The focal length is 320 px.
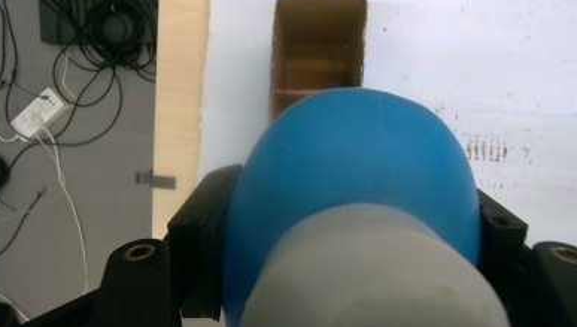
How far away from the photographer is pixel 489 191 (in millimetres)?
502

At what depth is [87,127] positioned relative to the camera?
1.253m

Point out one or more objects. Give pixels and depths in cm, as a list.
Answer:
- cardboard [318, 51]: 50.3 cm

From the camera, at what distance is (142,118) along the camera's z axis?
1231 millimetres

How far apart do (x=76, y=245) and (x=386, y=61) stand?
135.9cm

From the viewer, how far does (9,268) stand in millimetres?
1329

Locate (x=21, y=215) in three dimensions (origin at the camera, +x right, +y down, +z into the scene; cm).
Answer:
(-105.8, 20.7, 130.6)

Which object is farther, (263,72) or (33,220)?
(33,220)

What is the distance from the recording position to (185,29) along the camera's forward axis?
21.16 inches

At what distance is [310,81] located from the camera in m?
0.506

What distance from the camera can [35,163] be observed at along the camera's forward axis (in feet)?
4.211

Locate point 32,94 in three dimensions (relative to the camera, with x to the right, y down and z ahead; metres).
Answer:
(-0.975, -0.261, 1.258)

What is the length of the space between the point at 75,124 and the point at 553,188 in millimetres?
1461

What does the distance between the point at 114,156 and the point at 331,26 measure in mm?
1110

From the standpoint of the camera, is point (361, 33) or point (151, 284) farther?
point (361, 33)

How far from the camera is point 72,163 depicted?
1.271 metres

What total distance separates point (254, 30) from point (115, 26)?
91.5 centimetres

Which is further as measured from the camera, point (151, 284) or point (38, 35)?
point (38, 35)
